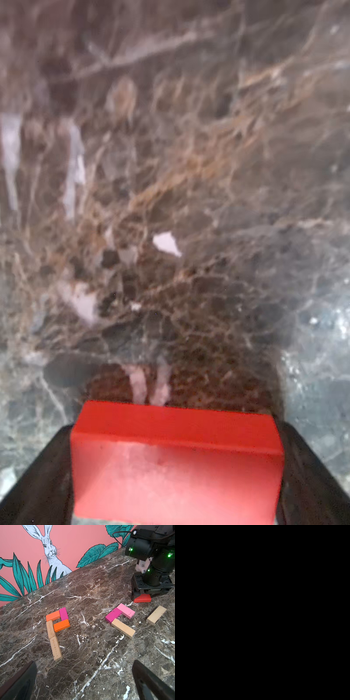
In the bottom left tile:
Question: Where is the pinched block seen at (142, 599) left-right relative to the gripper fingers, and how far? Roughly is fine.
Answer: 228 mm right

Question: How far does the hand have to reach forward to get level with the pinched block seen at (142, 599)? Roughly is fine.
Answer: 294 mm

